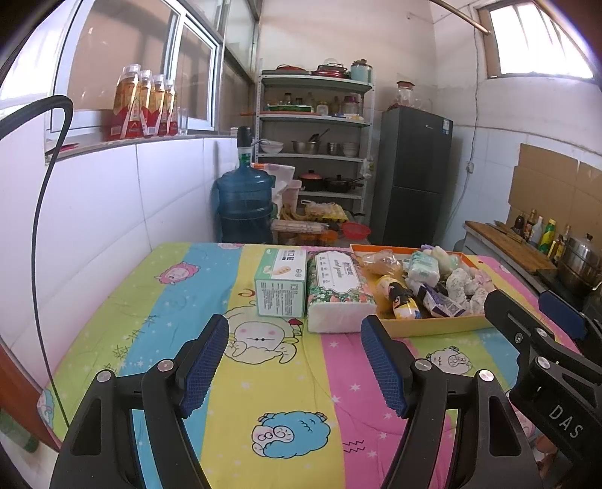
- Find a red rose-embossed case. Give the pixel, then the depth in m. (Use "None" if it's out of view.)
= None
- Camera distance of the surface at (403, 210), in m? Just the number.
= 1.890
- For this image, determine the depth of the box located at (280, 299). Report lengths in m. Just the number. (Use "None" if it's out of view.)
= 0.305
- Could you estimate how far the surface at (417, 235) is from the camera, in m? Just the number.
= 2.007
